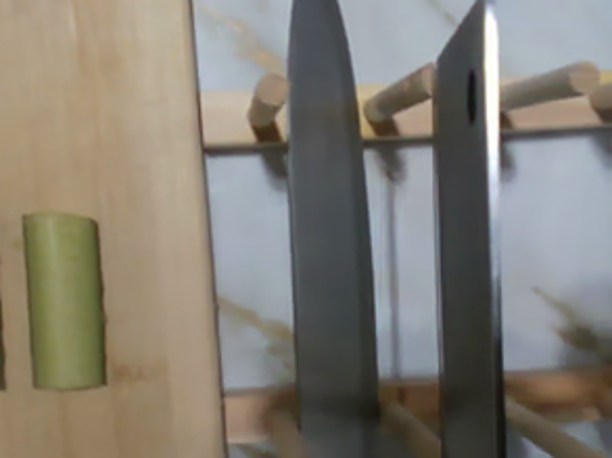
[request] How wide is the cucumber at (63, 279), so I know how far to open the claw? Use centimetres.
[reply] 2.4 cm
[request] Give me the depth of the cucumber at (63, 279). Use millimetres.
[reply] 328 mm
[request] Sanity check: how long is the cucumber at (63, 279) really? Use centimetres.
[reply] 6.0 cm
